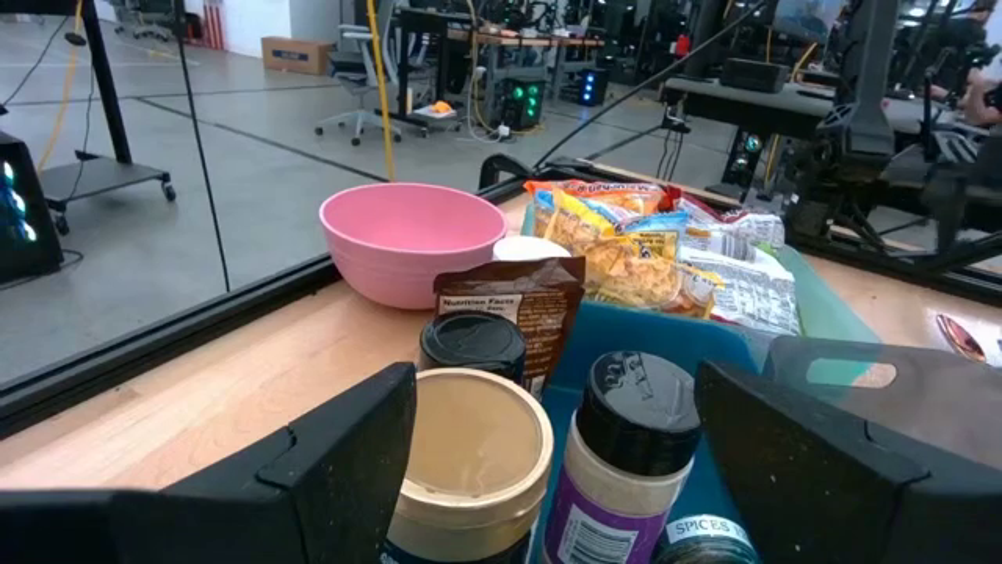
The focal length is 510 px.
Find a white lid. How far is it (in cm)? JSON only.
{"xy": [509, 245], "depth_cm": 28.9}
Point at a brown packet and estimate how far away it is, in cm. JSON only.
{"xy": [529, 290], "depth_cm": 24.9}
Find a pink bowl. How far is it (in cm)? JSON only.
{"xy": [412, 232], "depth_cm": 47.5}
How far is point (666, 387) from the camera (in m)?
0.18
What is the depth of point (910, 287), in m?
0.60
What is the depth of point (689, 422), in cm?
16.8
